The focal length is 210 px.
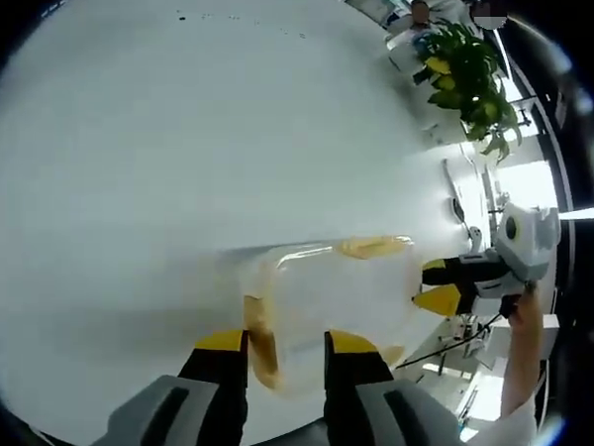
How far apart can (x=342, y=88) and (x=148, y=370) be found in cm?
42.5

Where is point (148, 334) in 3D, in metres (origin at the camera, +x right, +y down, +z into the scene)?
(-0.123, 0.090, 0.122)

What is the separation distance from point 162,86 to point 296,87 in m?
0.16

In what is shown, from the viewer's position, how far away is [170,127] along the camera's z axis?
15.2 centimetres

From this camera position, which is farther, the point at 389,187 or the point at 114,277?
the point at 389,187

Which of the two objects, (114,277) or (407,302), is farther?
(407,302)

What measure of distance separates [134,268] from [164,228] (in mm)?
42

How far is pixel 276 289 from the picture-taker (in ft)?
0.61

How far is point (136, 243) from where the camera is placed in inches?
5.11

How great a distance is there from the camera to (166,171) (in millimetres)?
149

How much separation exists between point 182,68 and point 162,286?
0.23 metres

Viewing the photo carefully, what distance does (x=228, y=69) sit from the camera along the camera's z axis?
185 mm

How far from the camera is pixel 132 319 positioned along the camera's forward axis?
0.12 meters

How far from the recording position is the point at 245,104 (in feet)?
0.63

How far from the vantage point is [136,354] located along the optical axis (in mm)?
111

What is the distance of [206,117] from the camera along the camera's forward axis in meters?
0.17

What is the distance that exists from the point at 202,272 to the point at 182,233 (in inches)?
1.40

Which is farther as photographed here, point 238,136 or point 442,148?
point 442,148

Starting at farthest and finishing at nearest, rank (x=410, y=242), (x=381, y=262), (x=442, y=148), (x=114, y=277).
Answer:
(x=442, y=148) → (x=410, y=242) → (x=381, y=262) → (x=114, y=277)

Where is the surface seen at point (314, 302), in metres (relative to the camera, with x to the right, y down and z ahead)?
(0.018, 0.081, 0.204)

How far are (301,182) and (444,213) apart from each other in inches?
15.56

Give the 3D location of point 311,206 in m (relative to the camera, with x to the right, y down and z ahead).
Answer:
(0.015, -0.017, 0.215)

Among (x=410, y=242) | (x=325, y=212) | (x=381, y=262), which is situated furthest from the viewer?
(x=410, y=242)
